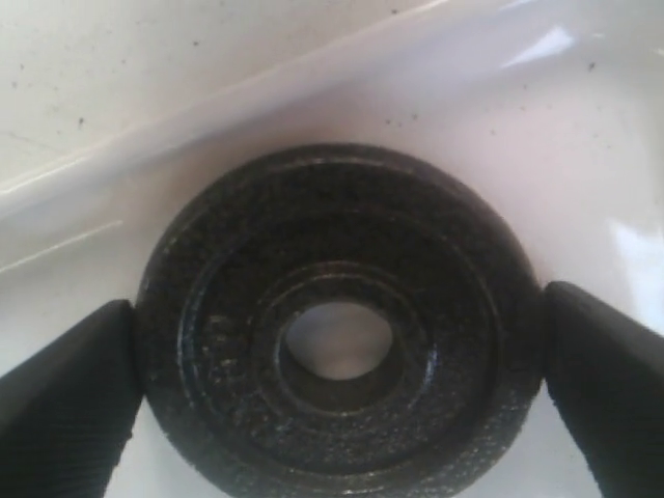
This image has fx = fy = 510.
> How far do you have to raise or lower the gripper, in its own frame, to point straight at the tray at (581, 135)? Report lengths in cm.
5.0 centimetres up
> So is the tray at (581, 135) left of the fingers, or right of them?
right
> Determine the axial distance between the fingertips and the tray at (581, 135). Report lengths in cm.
1.5 centimetres
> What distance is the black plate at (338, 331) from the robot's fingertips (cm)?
0.7 centimetres
